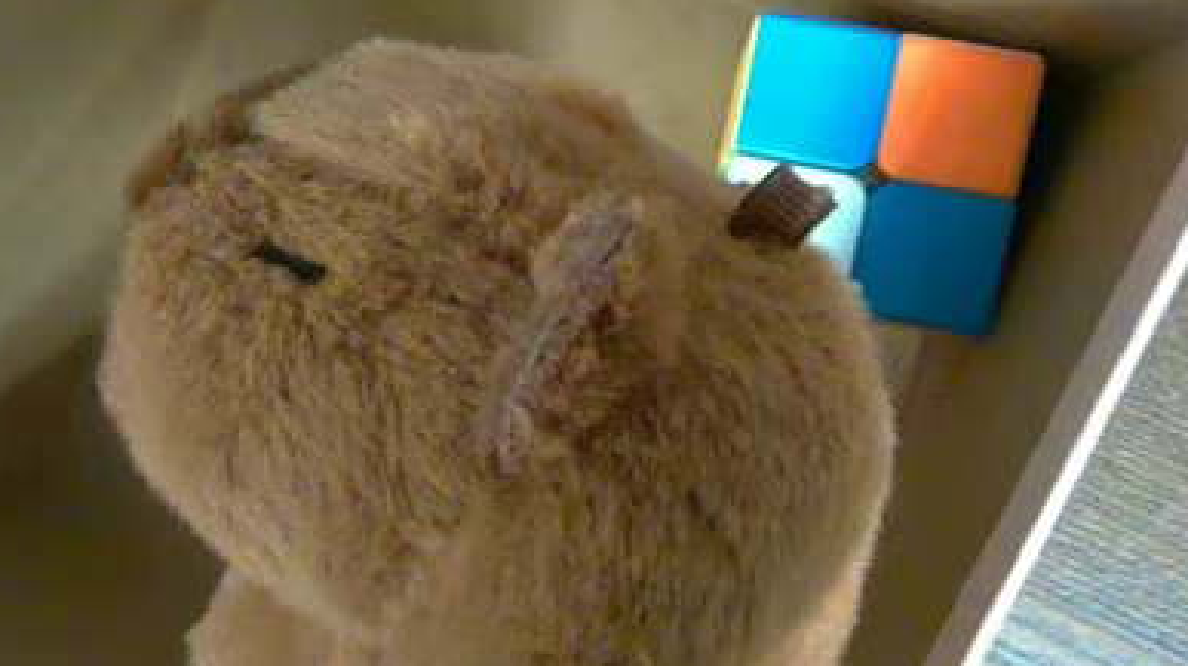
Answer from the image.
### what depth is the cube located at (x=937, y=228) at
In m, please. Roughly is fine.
0.17 m.

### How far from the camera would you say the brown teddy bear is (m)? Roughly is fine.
0.08 m.

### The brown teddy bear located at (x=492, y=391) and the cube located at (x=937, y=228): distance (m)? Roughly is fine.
0.12 m.

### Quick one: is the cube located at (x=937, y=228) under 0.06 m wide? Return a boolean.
True

